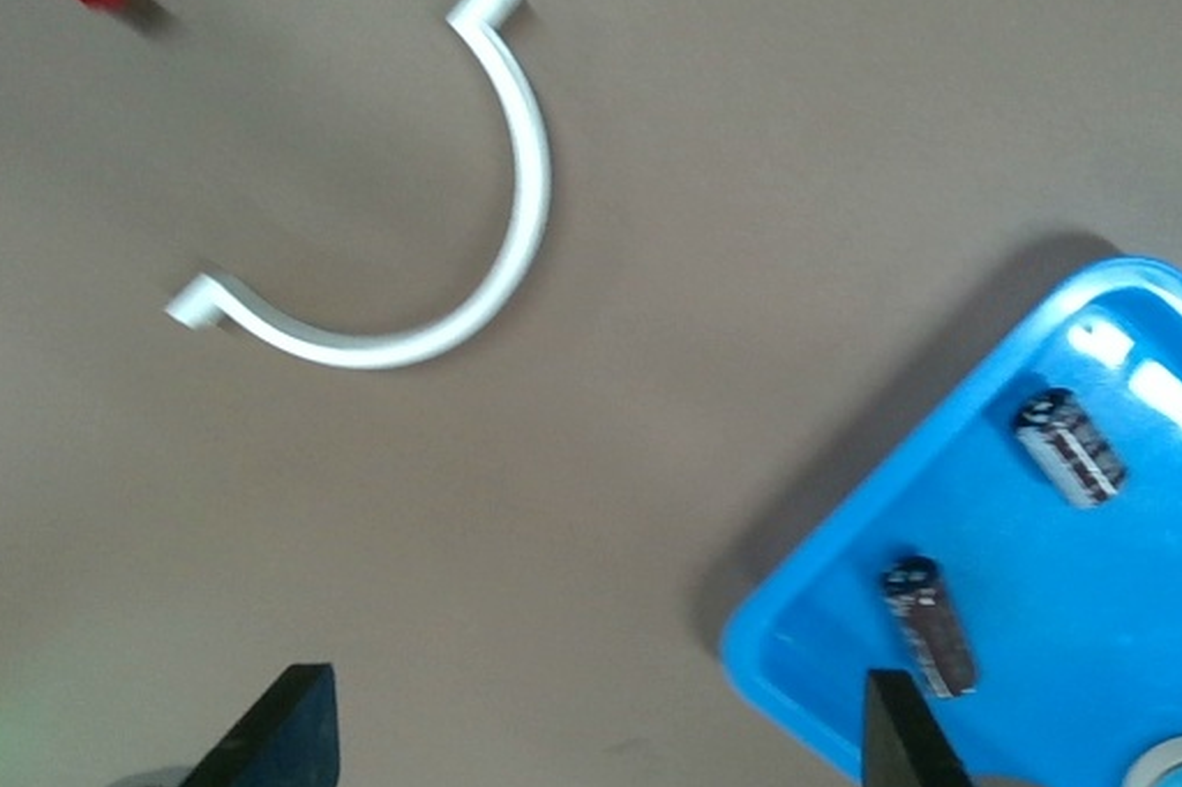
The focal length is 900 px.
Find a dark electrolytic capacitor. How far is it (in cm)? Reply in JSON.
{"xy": [917, 598], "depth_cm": 40.0}
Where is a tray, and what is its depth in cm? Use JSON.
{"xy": [1134, 621], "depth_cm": 43.0}
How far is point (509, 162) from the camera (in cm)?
38.0
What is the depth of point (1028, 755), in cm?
45.3
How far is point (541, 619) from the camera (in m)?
0.443
